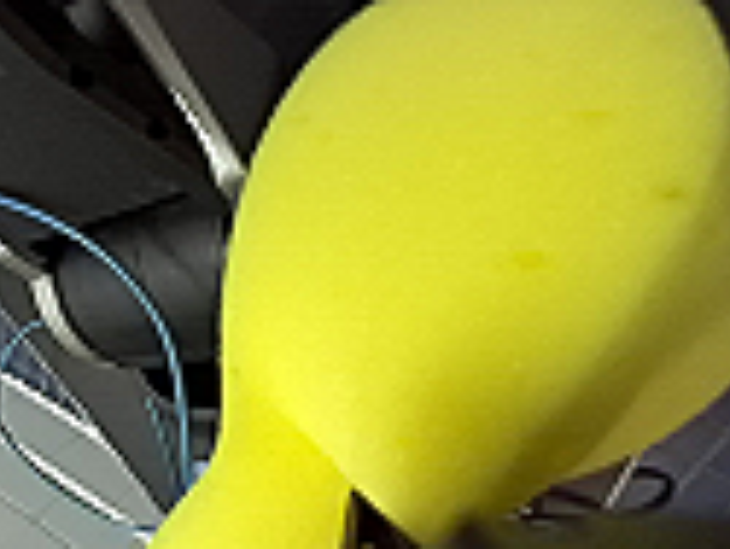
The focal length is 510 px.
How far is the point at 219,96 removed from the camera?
0.659 feet

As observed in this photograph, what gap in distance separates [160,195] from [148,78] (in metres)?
0.048

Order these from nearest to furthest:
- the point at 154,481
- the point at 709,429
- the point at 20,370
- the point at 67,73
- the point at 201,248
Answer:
the point at 67,73
the point at 201,248
the point at 154,481
the point at 709,429
the point at 20,370

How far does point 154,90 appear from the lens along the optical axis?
0.190 metres

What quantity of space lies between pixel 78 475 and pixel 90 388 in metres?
0.587

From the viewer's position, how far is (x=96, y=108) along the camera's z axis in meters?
0.174

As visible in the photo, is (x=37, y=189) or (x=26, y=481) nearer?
(x=37, y=189)

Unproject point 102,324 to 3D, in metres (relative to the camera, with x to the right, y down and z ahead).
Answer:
(-0.146, 0.028, 0.271)

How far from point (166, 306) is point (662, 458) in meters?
0.649

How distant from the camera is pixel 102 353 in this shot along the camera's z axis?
0.931 ft

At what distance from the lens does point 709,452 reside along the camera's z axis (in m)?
0.632

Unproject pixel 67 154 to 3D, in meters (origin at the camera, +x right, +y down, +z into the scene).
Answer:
(-0.120, -0.048, 0.194)

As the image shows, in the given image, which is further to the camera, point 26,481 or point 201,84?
point 26,481

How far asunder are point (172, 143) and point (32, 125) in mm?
53

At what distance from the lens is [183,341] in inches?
10.12

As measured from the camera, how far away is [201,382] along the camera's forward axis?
0.357 metres

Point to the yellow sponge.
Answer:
[493, 265]

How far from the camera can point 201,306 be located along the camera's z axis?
0.242m
